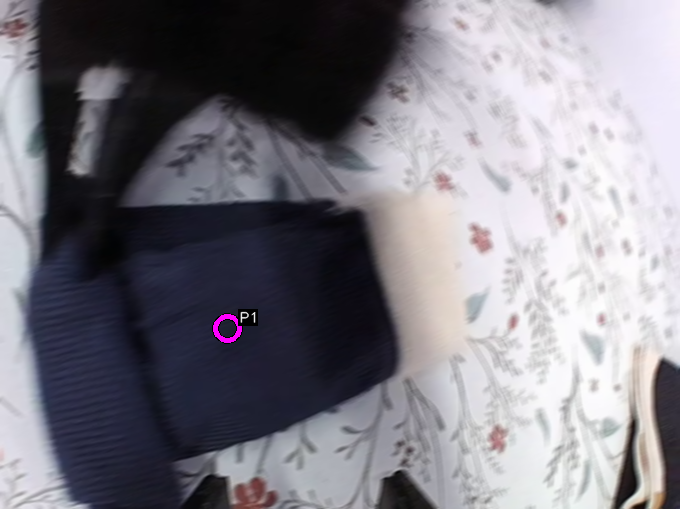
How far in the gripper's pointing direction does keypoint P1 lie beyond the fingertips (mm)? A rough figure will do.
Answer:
approximately 44 mm
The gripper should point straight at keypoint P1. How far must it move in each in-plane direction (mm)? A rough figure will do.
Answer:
24 mm left, 21 mm up
